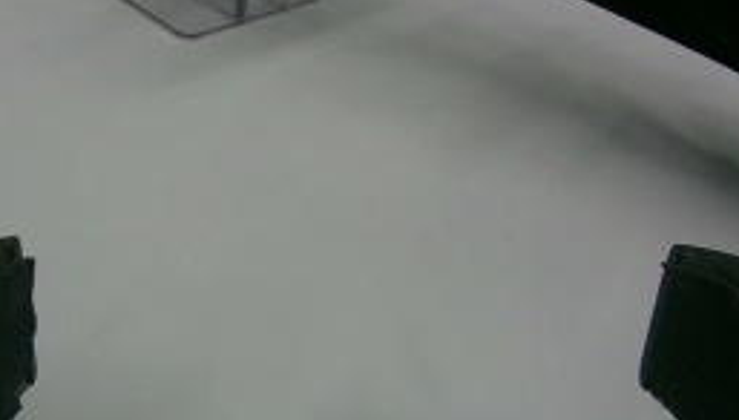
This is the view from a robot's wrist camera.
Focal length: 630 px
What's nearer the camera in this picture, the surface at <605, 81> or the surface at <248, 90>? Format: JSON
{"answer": "surface at <248, 90>"}

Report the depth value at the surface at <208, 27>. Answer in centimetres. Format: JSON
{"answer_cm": 34.3}

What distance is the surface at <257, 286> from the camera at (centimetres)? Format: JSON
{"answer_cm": 21.9}

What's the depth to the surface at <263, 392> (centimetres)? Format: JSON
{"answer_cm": 18.8}

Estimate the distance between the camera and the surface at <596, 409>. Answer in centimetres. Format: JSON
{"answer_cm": 23.1}

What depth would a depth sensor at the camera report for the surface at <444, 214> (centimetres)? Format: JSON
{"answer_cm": 28.7}

